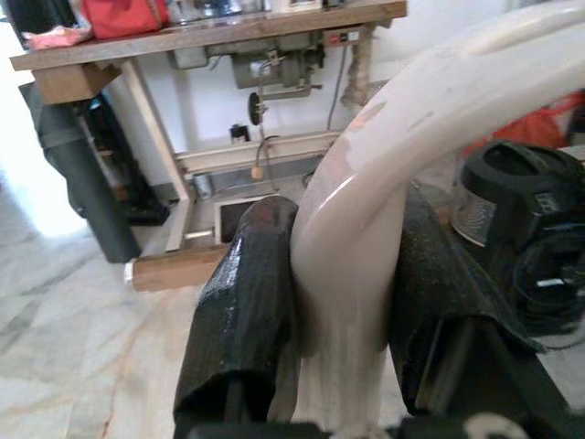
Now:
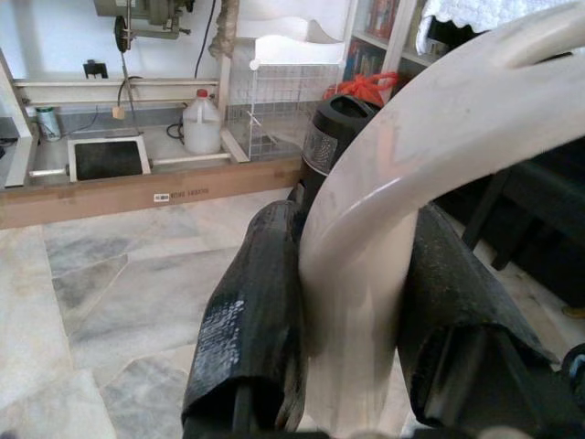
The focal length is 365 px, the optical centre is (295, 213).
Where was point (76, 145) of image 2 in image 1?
[221, 207]
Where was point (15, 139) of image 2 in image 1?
[177, 200]
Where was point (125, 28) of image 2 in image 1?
[258, 103]
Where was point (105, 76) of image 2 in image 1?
[247, 137]
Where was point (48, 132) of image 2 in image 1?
[202, 192]
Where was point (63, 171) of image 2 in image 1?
[210, 233]
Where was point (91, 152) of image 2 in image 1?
[233, 213]
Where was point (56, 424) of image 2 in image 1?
out of view
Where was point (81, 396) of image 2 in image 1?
out of view
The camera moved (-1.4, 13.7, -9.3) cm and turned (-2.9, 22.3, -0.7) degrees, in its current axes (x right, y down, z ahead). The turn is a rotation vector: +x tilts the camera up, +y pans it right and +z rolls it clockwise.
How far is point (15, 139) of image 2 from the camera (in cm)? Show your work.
Match in image 1: (177, 200)
Lens distortion: small
With the camera's turn undone = (177, 200) rotated by (2.9, -22.3, 0.7) degrees = (-14, 173)
Parallax in y = 173 − 139 = 34 px
Pixels from centre = 173 − 213 = -40 px
Depth = (focal length × move down − pixels from centre × move ahead) ÷ parallax = (365 × 13.7 − (-40) × (-9.3)) ÷ 34 = (5000.5 − 372) ÷ 34 = 4628.5 ÷ 34 = 136.1 cm
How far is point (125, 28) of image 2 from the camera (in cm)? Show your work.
Match in image 1: (258, 103)
Lens distortion: small
With the camera's turn undone = (258, 103) rotated by (2.9, -22.3, 0.7) degrees = (100, 65)
Parallax in y = 65 − 28 = 37 px
Pixels from centre = 65 − 213 = -148 px
Depth = (focal length × move down − pixels from centre × move ahead) ÷ parallax = (365 × 13.7 − (-148) × (-9.3)) ÷ 37 = (5000.5 − 1376.4) ÷ 37 = 3624.1 ÷ 37 = 97.9 cm
